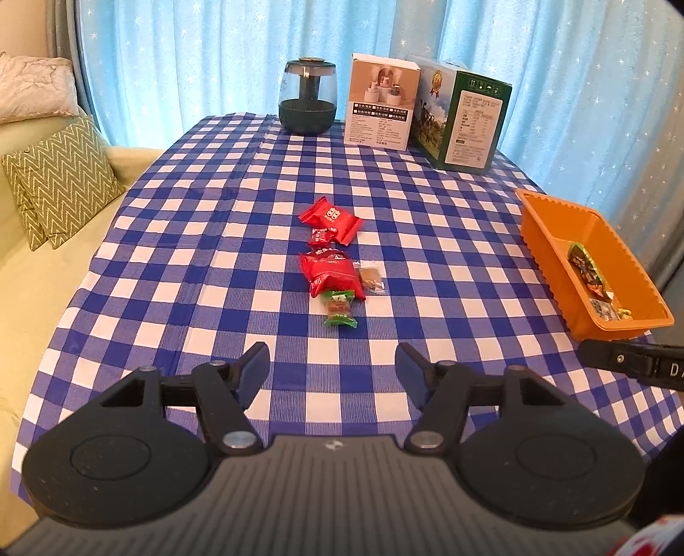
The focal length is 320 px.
Operator: Does the point at (440,368) lie farther from the camera than the point at (426,50)? Write 1 for yes and 0 for no.
Robot: 0
Operator: Need the camera-distance difference: the point at (491,110) minus the point at (142,353).
Robot: The point at (491,110) is 24.5 centimetres farther back.
Operator: Give the depth of the point at (383,279) relative to the camera.
Robot: Close to 35.0 centimetres.
Operator: How far from the camera would you say the point at (385,300) is?
Robot: Estimated at 32.9 centimetres.
Operator: Work out how far the point at (319,383) is from the camera's viewpoint.
Robot: Maybe 25.4 centimetres.
